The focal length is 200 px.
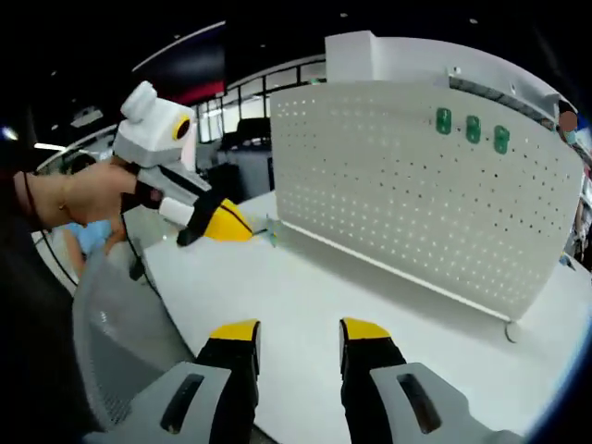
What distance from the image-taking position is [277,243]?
0.494 m

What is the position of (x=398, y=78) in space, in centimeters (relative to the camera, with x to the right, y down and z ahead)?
(132.5, -202.8, 179.0)

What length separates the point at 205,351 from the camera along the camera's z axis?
0.220 ft

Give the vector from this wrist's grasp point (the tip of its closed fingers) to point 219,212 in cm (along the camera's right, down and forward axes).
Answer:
(-8.6, -7.1, 4.6)

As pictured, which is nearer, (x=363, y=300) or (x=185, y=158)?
(x=363, y=300)

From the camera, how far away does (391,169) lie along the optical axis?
30.8cm

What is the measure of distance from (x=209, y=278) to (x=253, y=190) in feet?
7.630

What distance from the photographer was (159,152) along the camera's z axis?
0.137 metres

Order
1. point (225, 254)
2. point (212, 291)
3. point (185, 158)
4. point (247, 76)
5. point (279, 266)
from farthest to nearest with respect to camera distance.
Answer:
point (247, 76) > point (185, 158) > point (225, 254) > point (279, 266) > point (212, 291)

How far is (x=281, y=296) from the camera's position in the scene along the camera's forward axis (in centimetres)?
34.6

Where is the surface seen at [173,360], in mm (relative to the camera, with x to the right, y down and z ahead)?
(-204, 212, 215)

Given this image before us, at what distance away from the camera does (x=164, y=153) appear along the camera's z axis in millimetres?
147

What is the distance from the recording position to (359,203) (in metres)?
0.384

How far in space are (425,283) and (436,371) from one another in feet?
0.637

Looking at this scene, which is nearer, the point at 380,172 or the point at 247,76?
the point at 380,172

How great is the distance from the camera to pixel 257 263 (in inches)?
16.95

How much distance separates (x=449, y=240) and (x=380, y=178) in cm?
17.3

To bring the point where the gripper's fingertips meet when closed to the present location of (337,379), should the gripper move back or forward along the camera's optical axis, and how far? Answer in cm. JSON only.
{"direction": "forward", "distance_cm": 7.8}

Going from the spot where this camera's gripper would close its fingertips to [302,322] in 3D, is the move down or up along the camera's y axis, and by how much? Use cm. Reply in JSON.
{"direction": "down", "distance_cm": 9.7}

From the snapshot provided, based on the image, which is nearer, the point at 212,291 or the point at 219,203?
the point at 219,203

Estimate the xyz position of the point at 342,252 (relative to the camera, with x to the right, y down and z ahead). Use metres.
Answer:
(0.103, 0.054, 0.458)

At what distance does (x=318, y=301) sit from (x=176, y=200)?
11.12 inches

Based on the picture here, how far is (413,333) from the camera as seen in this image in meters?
0.253

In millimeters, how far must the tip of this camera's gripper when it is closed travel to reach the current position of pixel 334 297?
229

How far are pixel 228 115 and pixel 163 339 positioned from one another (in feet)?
20.072

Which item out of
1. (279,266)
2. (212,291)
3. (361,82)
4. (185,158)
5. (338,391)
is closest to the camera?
(338,391)

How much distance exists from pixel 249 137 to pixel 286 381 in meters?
3.122
